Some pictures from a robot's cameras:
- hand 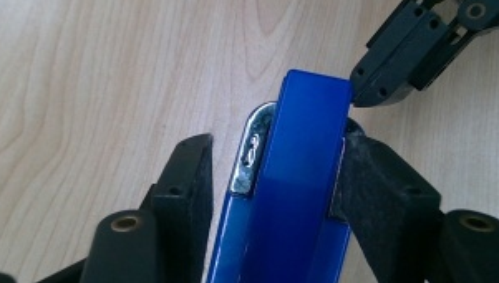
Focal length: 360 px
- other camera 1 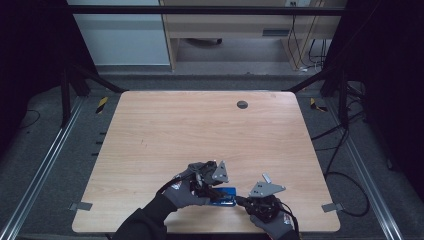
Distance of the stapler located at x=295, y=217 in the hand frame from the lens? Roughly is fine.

11 cm

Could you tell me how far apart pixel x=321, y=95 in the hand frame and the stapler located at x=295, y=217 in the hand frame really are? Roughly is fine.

4 cm

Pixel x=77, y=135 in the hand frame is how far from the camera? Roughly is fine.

19 cm

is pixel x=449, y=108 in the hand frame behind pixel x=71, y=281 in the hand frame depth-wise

Yes

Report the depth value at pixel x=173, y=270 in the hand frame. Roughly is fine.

8 cm

